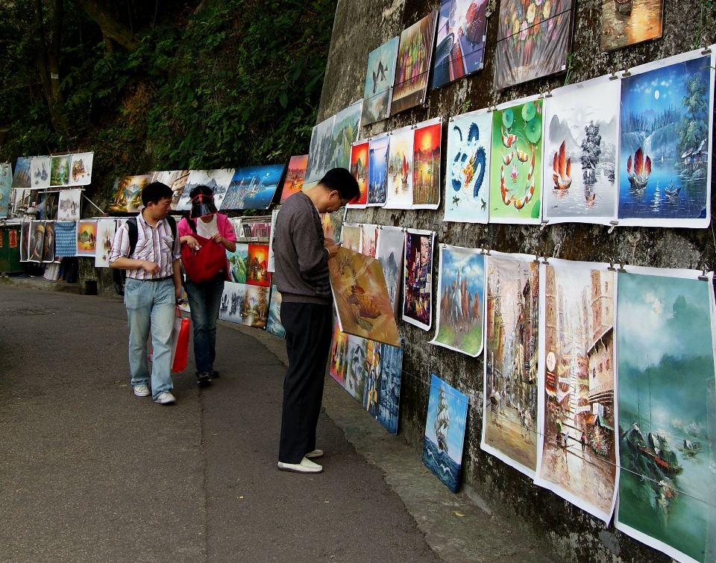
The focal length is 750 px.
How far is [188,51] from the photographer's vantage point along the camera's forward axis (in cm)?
1529

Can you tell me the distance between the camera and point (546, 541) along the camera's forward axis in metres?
3.47

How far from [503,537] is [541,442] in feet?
1.97

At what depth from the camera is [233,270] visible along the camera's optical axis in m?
11.5

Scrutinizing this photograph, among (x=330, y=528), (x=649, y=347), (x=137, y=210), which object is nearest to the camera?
(x=649, y=347)

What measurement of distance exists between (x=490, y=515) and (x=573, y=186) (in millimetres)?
1854

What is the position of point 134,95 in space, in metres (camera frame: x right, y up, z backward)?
(-5.09, 4.25, -17.05)

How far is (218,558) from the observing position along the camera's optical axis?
141 inches

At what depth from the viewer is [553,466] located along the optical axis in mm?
3430

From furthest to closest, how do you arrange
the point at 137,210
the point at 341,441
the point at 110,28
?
the point at 110,28 → the point at 137,210 → the point at 341,441

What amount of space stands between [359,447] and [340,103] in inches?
151

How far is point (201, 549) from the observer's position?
369cm

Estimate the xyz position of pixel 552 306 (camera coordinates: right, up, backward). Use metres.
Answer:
(0.90, -0.12, -3.46)

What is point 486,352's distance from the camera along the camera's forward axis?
411 cm

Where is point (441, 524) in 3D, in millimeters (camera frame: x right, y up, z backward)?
(451, -1306, -4016)

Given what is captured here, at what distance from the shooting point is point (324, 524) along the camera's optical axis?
13.2ft

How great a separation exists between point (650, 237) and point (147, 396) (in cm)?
498

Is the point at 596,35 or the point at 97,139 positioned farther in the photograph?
the point at 97,139

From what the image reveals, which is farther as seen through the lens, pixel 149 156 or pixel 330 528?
pixel 149 156

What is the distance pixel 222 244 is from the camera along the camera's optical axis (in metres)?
6.99

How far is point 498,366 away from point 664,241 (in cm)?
140

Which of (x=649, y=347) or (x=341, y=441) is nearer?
(x=649, y=347)

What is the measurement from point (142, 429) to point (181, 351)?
1.03 meters
